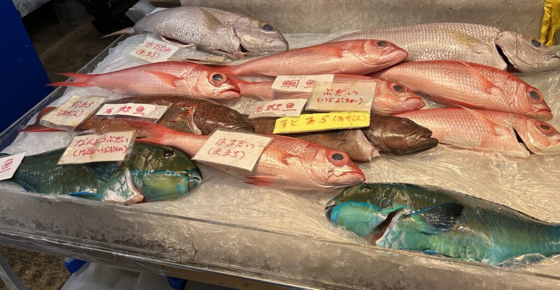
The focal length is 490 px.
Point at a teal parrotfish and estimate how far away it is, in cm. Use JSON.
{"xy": [114, 176], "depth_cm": 95.2}
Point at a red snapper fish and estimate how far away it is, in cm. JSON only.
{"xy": [273, 160], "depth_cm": 91.6}
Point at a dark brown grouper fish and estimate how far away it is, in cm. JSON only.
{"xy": [172, 118], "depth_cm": 106.6}
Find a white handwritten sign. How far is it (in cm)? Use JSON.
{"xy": [233, 149], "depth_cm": 93.1}
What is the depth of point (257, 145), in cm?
93.4
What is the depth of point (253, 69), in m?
1.206
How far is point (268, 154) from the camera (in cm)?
92.1
